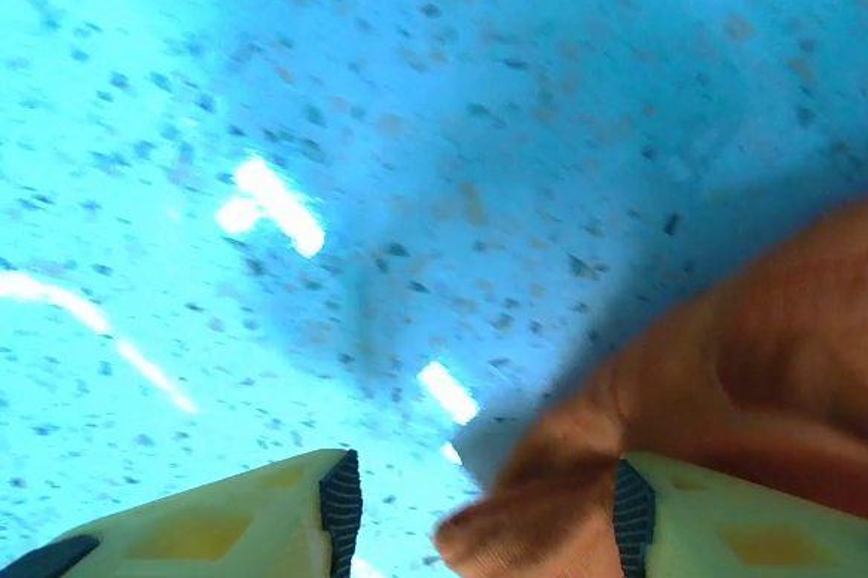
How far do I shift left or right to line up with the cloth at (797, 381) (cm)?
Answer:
Right 4.8 cm.
